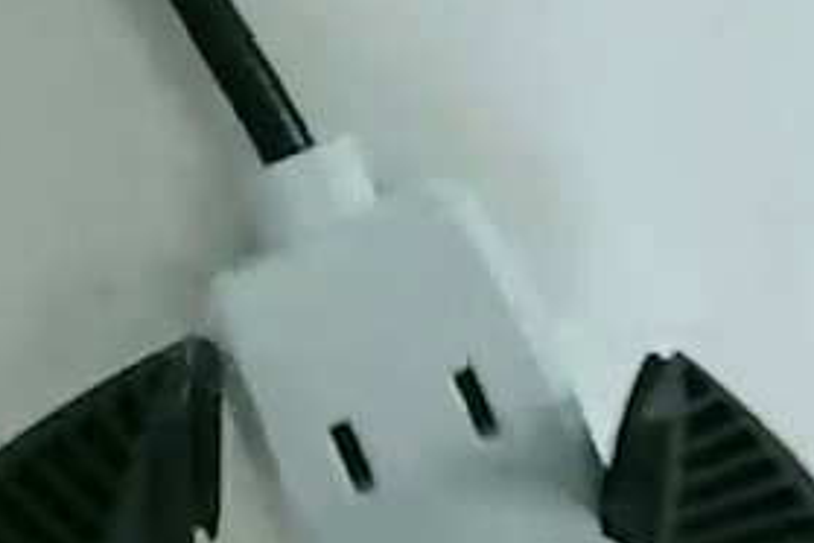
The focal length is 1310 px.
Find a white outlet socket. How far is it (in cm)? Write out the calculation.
Position in the image: (433, 521)
Endpoints: (278, 494), (577, 377)
Size in the image = √((577 - 278)² + (494 - 377)²) = 321 px
Physical size ≈ 3.1 cm
Depth = focal length × physical size / size in the image = 1310 × 3.1 / 321 = 12.7 cm
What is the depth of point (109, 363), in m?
0.13
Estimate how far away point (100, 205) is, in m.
0.13
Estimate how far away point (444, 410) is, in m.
0.12
